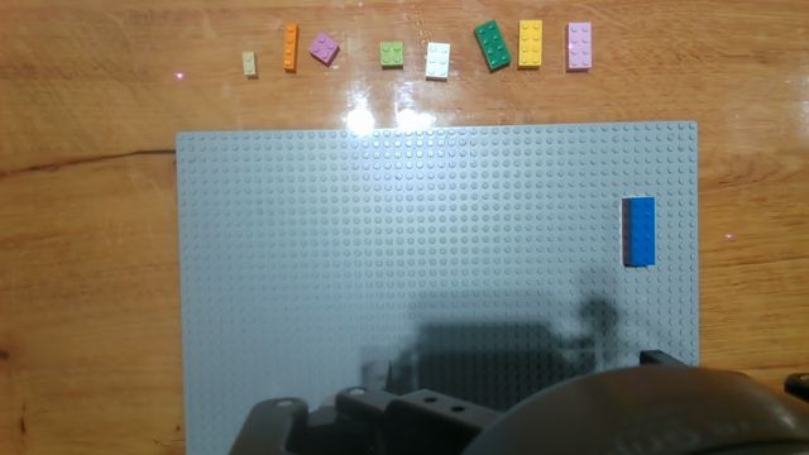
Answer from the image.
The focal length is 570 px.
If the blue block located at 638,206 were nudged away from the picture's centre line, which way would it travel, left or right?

Right.

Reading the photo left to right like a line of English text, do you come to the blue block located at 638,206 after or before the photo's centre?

After.

